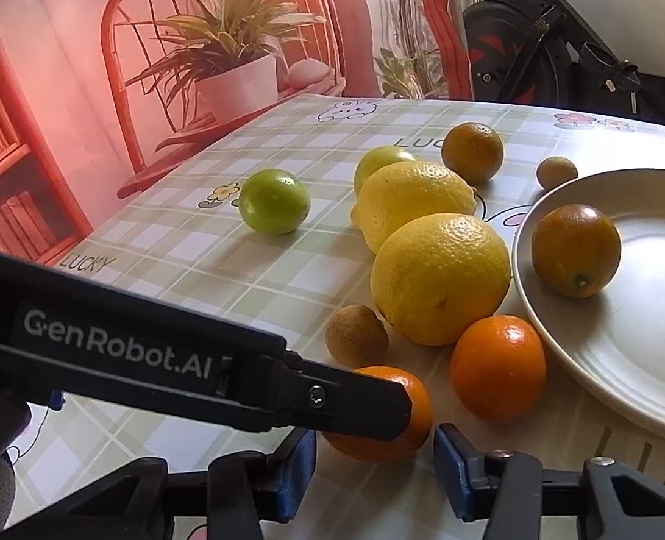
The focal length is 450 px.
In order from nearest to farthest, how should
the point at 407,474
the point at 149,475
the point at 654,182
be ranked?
the point at 149,475, the point at 407,474, the point at 654,182

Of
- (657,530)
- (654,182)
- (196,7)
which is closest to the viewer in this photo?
(657,530)

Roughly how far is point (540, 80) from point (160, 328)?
4.088ft

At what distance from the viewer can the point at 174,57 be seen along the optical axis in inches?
24.52

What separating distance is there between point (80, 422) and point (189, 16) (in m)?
0.623

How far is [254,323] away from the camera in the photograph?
248mm

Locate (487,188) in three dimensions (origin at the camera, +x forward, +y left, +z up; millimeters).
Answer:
(302, -107, 59)

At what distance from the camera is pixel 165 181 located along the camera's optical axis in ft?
1.614

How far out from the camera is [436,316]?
173mm

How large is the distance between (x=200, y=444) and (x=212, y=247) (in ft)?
0.565

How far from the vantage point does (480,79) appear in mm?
1227

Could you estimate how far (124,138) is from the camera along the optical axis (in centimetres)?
62.9

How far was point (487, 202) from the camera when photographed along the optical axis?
288 mm

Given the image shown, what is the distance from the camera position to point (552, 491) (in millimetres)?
77

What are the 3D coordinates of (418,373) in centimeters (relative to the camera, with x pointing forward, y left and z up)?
(18.9, -3.7, -4.4)

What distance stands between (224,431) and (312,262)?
12.2 centimetres

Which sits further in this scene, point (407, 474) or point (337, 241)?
point (337, 241)

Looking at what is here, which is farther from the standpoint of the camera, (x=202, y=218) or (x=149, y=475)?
(x=202, y=218)

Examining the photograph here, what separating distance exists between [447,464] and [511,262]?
0.369 feet

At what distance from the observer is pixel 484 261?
17.6 cm

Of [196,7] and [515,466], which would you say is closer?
[515,466]

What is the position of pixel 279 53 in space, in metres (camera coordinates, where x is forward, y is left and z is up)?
(0.706, 0.094, 0.368)

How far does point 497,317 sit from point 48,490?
23.7 cm
